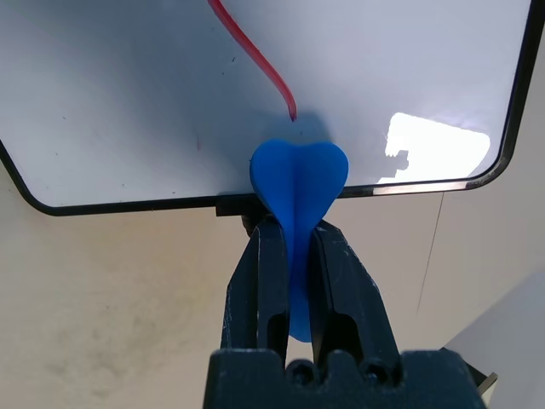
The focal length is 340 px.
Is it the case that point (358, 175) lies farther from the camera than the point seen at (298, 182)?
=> Yes
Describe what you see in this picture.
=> A dark gripper holds a smooth blue object with a rounded, two-lobed end near the edge of a white panel with a black frame, which has a curved red line on it and a bright reflection to the right.
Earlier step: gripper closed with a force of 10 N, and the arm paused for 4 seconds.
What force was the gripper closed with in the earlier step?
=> The gripper was closed with a force of 10 N.
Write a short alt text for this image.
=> A black gripper holding a blue object at the edge of a black-framed white panel with a red line.
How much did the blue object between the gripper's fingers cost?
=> I can't tell what it cost from the photo.
